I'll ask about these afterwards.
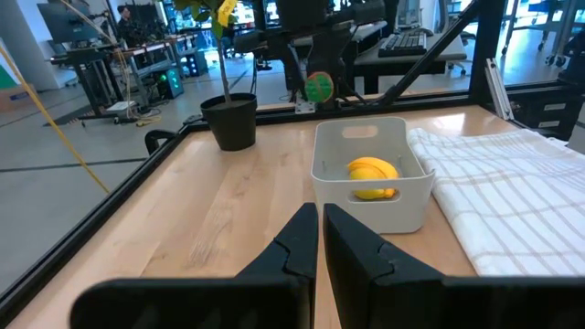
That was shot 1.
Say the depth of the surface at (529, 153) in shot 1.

469 mm

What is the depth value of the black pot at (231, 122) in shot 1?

597 mm

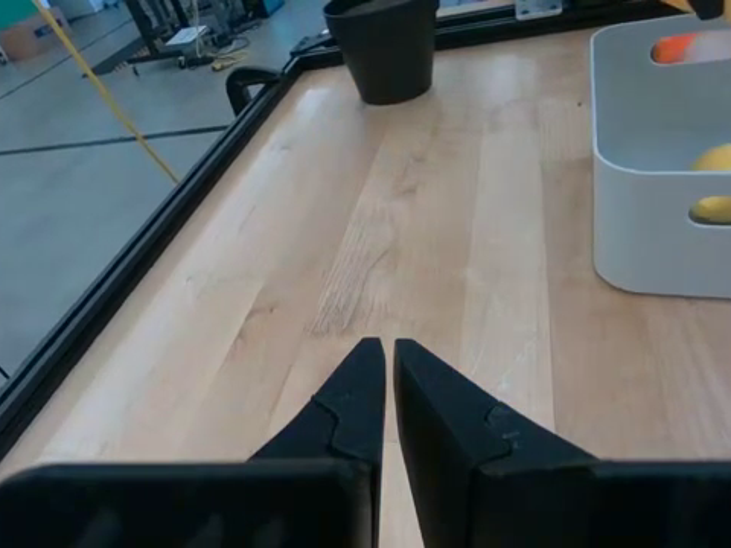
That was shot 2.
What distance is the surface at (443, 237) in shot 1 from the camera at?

340 mm

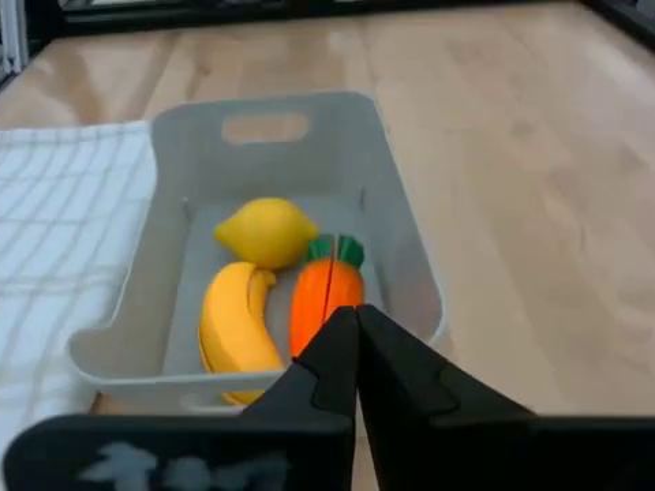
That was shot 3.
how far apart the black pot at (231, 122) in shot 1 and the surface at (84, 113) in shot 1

4274 mm

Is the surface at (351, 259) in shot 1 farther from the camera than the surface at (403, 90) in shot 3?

no

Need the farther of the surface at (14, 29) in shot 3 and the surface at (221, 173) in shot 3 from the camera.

the surface at (14, 29) in shot 3

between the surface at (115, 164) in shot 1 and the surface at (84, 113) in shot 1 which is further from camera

the surface at (84, 113) in shot 1

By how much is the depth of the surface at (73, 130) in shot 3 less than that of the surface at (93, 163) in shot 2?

2350 mm

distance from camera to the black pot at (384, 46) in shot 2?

488 mm

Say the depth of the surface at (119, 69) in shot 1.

3795 mm

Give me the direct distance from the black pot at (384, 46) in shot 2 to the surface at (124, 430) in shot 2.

410 mm

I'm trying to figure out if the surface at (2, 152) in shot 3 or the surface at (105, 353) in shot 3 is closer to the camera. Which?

the surface at (105, 353) in shot 3

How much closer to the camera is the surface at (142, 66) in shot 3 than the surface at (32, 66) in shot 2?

4346 mm

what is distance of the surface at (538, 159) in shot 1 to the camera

445 mm

